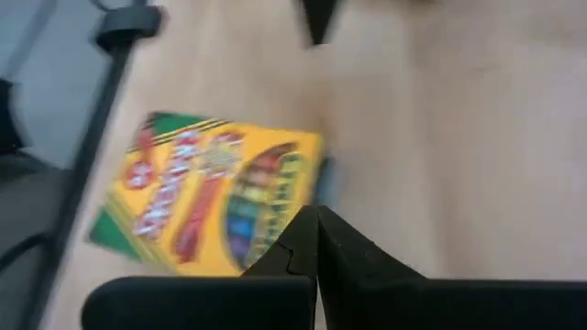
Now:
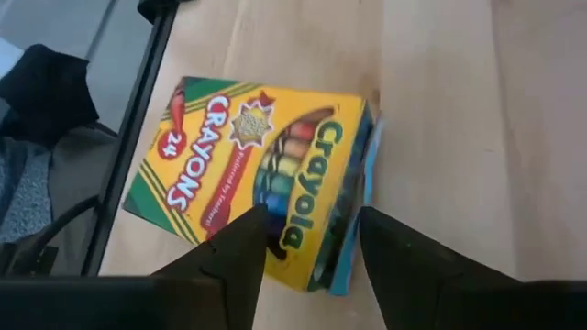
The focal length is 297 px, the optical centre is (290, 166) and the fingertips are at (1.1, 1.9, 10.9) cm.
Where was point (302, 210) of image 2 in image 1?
[271, 232]
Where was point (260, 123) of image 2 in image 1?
[228, 155]
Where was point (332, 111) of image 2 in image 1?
[294, 145]
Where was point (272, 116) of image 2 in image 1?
[240, 150]
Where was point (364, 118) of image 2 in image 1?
[322, 152]
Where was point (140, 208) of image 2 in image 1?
[107, 238]
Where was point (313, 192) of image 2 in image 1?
[279, 215]
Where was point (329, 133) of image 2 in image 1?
[292, 164]
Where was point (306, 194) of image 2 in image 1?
[273, 218]
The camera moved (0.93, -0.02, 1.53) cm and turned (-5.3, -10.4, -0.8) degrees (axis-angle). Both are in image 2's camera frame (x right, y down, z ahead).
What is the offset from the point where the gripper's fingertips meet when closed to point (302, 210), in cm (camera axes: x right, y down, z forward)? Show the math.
Same point in image 1: (271, 232)
Lens distortion: small
Corrected for the turn = (271, 232) rotated by (5.3, 10.4, 0.8) degrees = (324, 204)
Parallax in x = 324 - 302 = 22 px
Pixels from centre = 324 - 290 = 34 px
Depth = (focal length * move right - pixels from centre * move ahead) / parallax = (297 * 0.93 - 34 * 1.53) / 22 = (276.21 - 52.02) / 22 = 224.19 / 22 = 10.2 cm
Right of the camera = (x - centre x) * depth / focal length = (302 - 290) * 10.2 / 297 = 0.4 cm
Down from the camera = (y - centre y) * depth / focal length = (210 - 166) * 10.2 / 297 = 1.5 cm
From the fingertips = (right, down, depth) - fingertips = (0.4, 1.5, 10.2) - (1.1, 1.9, 10.9) = (-0.7, -0.4, -0.7) cm
Between the fingers? yes
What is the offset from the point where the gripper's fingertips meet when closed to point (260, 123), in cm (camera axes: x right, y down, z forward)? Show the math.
Same point in image 1: (228, 155)
Lens distortion: small
Corrected for the turn = (228, 155) rotated by (5.3, 10.4, 0.8) degrees = (283, 127)
Parallax in x = 283 - 260 = 23 px
Pixels from centre = 283 - 290 = -7 px
Depth = (focal length * move right - pixels from centre * move ahead) / parallax = (297 * 0.93 - (-7) * 1.53) / 23 = (276.21 - (-10.71)) / 23 = 286.92 / 23 = 12.5 cm
Right of the camera = (x - centre x) * depth / focal length = (260 - 290) * 12.5 / 297 = -1.3 cm
Down from the camera = (y - centre y) * depth / focal length = (123 - 166) * 12.5 / 297 = -1.8 cm
From the fingertips = (right, down, depth) - fingertips = (-1.3, -1.8, 12.5) - (1.1, 1.9, 10.9) = (-2.4, -3.7, 1.6) cm
Between the fingers? no
